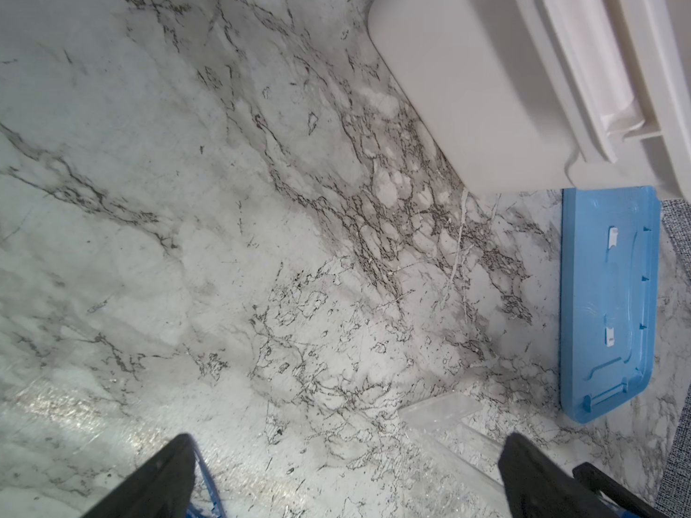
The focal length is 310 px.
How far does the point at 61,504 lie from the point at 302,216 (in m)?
0.225

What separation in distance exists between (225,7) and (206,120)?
2.88 inches

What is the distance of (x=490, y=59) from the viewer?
209 mm

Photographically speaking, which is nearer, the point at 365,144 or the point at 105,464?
the point at 105,464

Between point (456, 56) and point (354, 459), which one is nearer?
point (456, 56)

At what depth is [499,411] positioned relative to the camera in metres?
0.361

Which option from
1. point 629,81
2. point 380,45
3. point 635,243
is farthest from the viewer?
point 635,243

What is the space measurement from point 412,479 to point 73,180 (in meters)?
0.354

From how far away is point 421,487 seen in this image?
1.005 feet

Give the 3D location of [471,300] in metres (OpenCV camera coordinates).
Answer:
(0.135, 0.042, 0.334)

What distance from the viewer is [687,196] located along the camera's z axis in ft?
0.582

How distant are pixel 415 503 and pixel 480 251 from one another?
0.825 feet

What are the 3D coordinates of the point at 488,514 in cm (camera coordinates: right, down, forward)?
(16.9, 28.3, 35.6)

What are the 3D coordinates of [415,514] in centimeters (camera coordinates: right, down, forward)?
(7.0, 24.2, 30.4)

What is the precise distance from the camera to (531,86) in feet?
0.666

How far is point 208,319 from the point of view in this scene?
21.6 cm

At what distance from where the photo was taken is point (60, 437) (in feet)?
0.587

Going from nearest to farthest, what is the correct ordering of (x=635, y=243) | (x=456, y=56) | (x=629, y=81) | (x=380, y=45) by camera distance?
(x=629, y=81), (x=456, y=56), (x=380, y=45), (x=635, y=243)

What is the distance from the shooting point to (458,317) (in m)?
0.326

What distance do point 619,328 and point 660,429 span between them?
0.967ft

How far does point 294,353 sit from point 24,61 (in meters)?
0.226

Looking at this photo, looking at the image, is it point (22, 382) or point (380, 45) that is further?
point (380, 45)

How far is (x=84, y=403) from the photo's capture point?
0.184 meters
